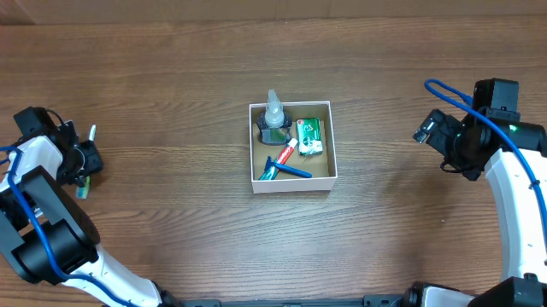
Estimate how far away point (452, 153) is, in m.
0.679
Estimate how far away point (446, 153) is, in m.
0.702
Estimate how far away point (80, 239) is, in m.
0.489
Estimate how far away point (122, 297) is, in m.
0.598
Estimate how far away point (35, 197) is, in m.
0.478
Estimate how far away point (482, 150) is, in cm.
55.0
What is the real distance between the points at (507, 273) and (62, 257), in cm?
53.1
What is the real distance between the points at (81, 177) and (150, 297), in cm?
33.6
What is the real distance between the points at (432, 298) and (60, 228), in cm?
57.4
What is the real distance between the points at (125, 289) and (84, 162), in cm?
33.8
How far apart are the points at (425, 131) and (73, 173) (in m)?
0.704
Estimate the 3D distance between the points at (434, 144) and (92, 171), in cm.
70.6
